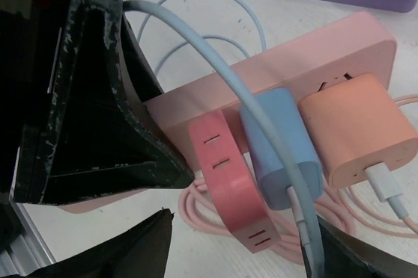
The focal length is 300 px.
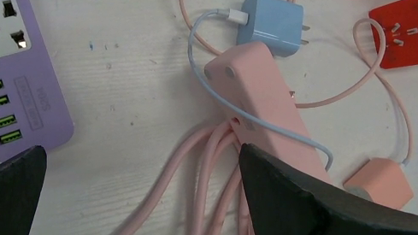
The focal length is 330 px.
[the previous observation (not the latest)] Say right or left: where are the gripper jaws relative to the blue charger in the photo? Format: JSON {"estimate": "left"}
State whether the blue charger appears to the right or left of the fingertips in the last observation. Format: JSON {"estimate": "right"}
